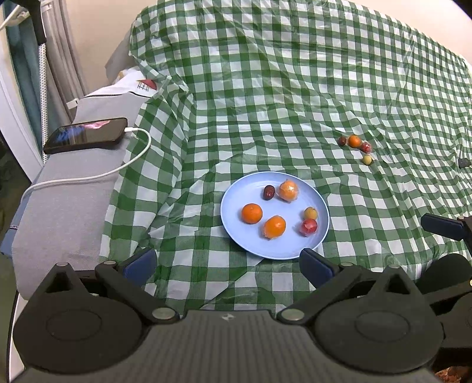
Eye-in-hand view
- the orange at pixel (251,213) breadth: 0.038 m.
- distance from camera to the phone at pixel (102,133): 0.311 m.
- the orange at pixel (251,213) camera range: 0.376 m.
